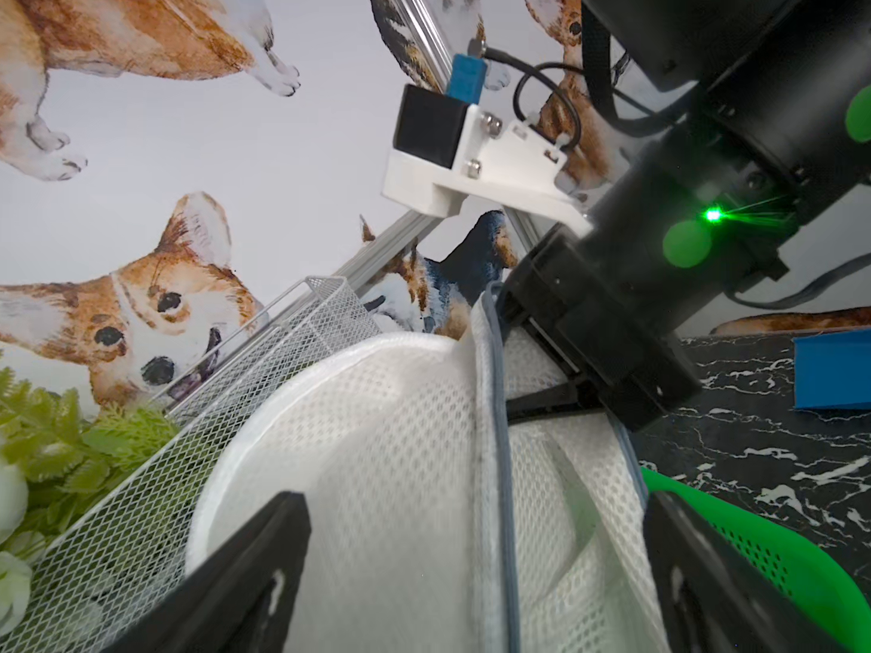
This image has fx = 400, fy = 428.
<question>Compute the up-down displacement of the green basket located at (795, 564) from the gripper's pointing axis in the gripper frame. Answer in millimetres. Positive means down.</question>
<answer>255</answer>
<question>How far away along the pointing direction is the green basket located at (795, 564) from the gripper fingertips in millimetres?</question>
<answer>136</answer>
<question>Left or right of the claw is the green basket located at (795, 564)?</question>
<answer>right</answer>
